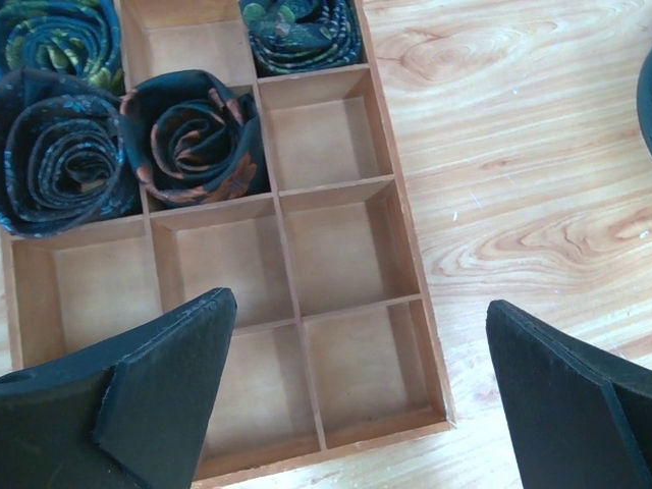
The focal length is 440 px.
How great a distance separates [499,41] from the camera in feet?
1.23

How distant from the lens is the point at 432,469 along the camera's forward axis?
1.035ft

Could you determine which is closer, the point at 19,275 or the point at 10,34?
the point at 19,275

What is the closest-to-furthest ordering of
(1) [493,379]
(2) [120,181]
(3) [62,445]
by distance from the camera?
(3) [62,445] → (2) [120,181] → (1) [493,379]

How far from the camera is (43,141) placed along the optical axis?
30.3 cm

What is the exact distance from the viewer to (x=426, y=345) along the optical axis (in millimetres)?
304

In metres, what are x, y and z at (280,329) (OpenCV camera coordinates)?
(-0.033, 0.063, 0.327)

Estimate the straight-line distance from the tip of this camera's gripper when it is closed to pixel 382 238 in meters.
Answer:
0.20

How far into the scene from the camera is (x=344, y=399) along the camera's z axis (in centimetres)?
32.0

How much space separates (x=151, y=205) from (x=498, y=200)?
0.858 ft

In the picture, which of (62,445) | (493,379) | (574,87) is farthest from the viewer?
(574,87)

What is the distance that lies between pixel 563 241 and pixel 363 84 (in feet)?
0.68

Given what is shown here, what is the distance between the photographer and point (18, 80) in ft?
0.89

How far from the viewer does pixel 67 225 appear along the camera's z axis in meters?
0.27

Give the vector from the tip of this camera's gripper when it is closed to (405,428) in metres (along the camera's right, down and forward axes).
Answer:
(0.041, 0.099, 0.132)

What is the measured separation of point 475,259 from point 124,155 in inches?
10.18

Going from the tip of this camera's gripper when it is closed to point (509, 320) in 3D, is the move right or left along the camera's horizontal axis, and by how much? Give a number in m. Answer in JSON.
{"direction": "right", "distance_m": 0.040}

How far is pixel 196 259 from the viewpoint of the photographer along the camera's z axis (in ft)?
1.10

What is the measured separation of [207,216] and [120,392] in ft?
0.78

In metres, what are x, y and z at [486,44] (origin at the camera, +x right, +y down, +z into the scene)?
(0.141, -0.176, 0.375)

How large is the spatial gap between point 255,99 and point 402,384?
0.23m

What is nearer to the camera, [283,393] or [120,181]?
[120,181]

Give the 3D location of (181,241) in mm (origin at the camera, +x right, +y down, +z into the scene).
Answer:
(-106, -2, 337)

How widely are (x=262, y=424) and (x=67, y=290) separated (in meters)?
0.17

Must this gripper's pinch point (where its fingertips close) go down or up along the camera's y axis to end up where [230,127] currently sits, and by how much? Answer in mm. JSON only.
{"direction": "up", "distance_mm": 97}

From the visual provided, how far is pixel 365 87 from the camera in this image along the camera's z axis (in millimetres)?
339

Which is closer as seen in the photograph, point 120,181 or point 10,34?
point 120,181
